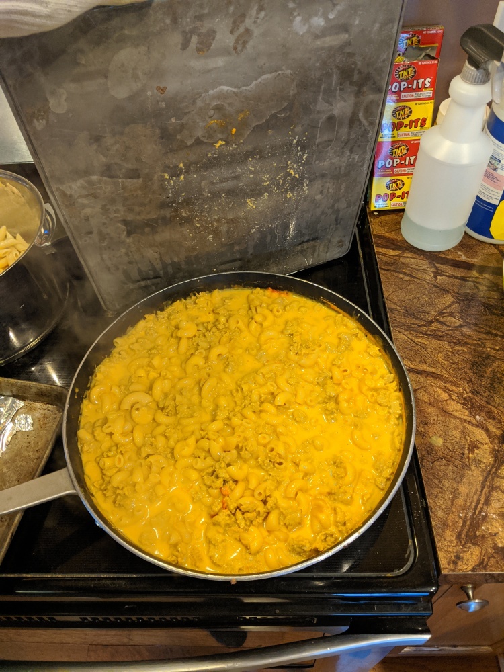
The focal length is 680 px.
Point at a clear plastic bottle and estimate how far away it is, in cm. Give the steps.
Location: (449, 166)
Opposite edges: (425, 249), (478, 68)
Size in pixels = sqrt((478 - 425)^2 + (249 - 68)^2) = 189 px
Actual size ≈ 21.7 cm
Distance from the camera = focal length * actual size / size in pixels = 680 * 21.7 / 189 = 78.1 cm
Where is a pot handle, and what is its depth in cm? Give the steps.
Location: (47, 229)
Opposite edges: (46, 253), (50, 203)
Size in pixels = sqrt((50 - 46)^2 + (253 - 203)^2) = 50 px
Actual size ≈ 5.9 cm
Distance from the camera = focal length * actual size / size in pixels = 680 * 5.9 / 50 = 80.2 cm
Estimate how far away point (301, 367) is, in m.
0.756
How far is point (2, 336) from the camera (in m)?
0.786
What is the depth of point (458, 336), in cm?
79.2
